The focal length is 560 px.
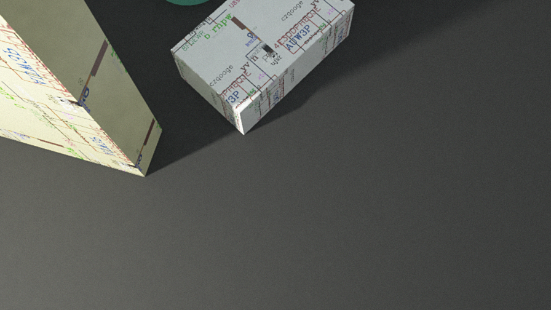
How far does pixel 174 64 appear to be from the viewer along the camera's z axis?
0.611 meters

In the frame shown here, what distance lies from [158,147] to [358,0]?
0.277m

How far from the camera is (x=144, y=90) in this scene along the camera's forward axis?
1.974ft

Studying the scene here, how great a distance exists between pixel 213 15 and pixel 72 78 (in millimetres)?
219

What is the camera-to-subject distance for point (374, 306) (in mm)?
529

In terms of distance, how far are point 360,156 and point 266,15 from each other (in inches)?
6.73

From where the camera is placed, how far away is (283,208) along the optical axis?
0.560 metres

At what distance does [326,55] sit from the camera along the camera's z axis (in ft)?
1.989

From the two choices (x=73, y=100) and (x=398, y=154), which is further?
(x=398, y=154)

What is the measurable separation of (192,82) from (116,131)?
0.446ft

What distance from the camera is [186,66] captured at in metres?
0.547

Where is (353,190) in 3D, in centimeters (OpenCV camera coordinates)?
(7.8, 3.6, 56.4)

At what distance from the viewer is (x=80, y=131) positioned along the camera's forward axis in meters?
0.469

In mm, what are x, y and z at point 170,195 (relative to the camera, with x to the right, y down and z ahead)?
(-107, 41, 566)

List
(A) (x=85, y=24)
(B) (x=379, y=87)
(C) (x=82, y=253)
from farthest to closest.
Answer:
1. (B) (x=379, y=87)
2. (C) (x=82, y=253)
3. (A) (x=85, y=24)

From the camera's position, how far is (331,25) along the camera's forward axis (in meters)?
0.552

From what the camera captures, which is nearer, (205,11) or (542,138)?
(542,138)

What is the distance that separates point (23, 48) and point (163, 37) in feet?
1.024

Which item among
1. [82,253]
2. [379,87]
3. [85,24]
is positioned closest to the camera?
[85,24]

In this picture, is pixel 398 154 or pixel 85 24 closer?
pixel 85 24

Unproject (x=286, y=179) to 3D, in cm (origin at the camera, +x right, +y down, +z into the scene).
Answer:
(1.1, 2.5, 56.9)

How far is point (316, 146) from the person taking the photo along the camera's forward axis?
0.579 meters

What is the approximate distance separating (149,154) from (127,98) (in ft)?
0.351
